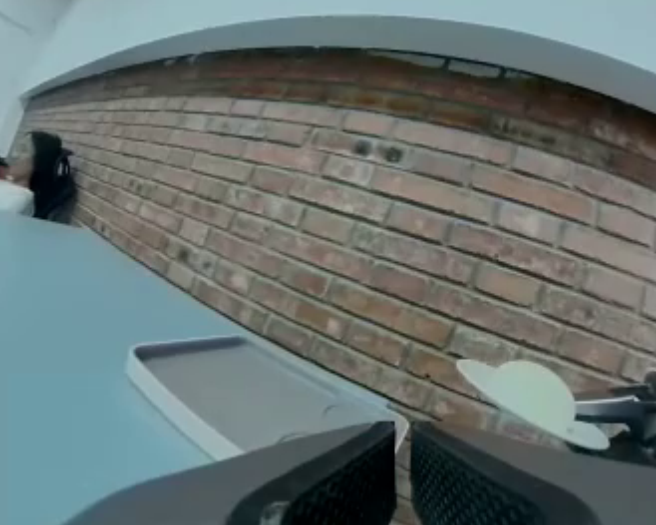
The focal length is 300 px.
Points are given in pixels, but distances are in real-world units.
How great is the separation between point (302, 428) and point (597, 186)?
608 mm

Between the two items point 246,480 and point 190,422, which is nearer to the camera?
point 246,480

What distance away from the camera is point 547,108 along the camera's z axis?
0.449 meters

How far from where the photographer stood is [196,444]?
25.9 centimetres

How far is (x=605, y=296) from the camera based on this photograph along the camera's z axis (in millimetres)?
368

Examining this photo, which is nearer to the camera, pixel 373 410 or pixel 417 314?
pixel 373 410

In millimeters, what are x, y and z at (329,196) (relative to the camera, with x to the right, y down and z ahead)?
(2, -137, 625)

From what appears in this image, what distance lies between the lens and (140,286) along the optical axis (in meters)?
0.669

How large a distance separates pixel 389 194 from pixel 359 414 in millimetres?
395

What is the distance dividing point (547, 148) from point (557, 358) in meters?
0.385

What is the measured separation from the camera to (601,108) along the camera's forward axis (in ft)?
1.306

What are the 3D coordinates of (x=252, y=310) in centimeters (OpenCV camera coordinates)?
(-16.8, 10.4, 66.7)

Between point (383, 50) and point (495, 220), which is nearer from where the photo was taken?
point (495, 220)

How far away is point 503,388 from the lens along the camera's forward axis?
0.227m

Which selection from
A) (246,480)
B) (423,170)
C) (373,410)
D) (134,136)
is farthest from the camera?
(134,136)

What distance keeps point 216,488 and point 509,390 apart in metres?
0.253

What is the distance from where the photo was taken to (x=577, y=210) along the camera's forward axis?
0.408 metres

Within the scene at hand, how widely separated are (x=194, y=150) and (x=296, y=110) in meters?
0.342

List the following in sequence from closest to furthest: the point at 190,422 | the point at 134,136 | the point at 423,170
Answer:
the point at 190,422
the point at 423,170
the point at 134,136

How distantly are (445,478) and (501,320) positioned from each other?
0.449 meters

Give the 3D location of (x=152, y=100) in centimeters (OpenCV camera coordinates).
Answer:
(-67.7, -59.8, 103.1)

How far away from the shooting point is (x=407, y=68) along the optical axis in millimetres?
591

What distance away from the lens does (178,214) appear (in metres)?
0.828
